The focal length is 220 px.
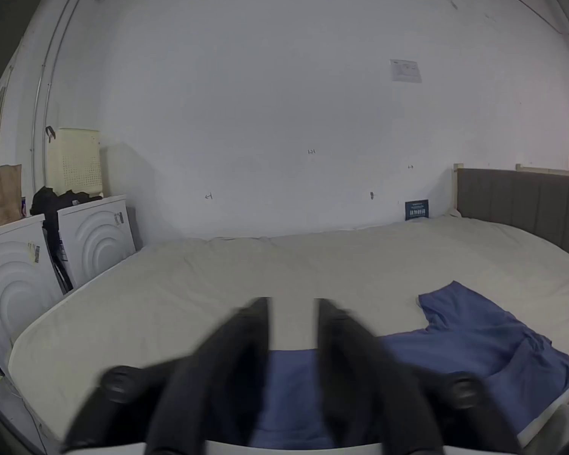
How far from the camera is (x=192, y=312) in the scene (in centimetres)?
54.3

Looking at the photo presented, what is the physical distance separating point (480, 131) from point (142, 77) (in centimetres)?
249.2

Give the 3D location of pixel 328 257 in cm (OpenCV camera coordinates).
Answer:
(17.3, 11.9, 84.0)

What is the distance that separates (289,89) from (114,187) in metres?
1.450

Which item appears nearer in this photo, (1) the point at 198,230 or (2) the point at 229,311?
(2) the point at 229,311

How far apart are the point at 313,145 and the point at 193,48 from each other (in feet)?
3.515

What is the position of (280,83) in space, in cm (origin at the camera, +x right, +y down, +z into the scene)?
(-3.2, -83.3, 106.0)

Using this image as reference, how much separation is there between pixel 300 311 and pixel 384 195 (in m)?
0.950

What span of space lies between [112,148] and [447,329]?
2.050m

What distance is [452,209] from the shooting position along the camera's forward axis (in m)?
1.097

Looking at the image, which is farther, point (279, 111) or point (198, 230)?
point (198, 230)

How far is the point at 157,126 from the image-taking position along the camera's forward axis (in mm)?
1171

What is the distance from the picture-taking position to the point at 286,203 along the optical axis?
1239mm

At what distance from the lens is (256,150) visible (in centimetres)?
117.5

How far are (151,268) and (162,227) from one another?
23.82 inches

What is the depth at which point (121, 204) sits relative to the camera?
1.147 meters

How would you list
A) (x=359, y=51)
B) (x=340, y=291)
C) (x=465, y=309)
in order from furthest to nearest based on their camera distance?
1. (x=359, y=51)
2. (x=340, y=291)
3. (x=465, y=309)

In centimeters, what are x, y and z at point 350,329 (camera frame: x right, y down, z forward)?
(2.6, 4.3, 8.0)

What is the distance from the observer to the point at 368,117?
1077 mm

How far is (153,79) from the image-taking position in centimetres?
107.9

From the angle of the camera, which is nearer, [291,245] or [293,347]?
[293,347]

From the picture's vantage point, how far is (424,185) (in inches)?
45.35

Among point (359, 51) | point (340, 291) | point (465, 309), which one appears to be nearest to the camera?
point (465, 309)
